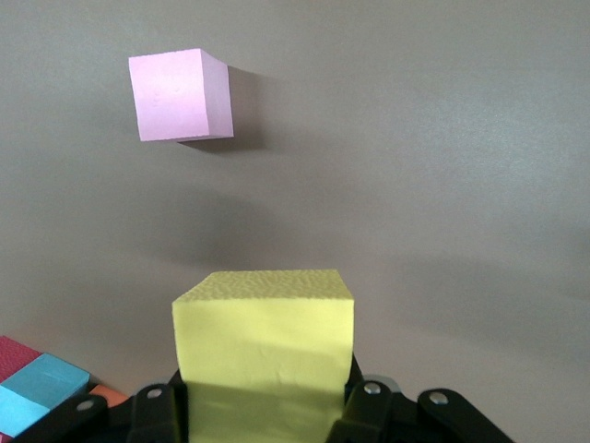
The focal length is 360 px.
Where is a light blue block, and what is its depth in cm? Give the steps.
Location: (48, 380)
Endpoints: (34, 402), (56, 358)
Apparent size = √((56 - 34)² + (402 - 358)²) = 49 px
Real size ≈ 5.6 cm
Distance = focal length · real size / apparent size = 360 · 5.6 / 49 = 41.1 cm
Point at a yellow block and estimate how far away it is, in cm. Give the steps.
Location: (265, 336)
Endpoints: (177, 356), (351, 356)
Apparent size = 351 - 177 = 174 px
Real size ≈ 5.6 cm
Distance = focal length · real size / apparent size = 360 · 5.6 / 174 = 11.6 cm
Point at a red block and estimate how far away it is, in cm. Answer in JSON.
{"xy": [17, 355], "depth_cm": 41.0}
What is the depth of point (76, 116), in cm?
35.1
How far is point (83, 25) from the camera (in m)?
0.330
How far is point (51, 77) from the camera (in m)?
0.347
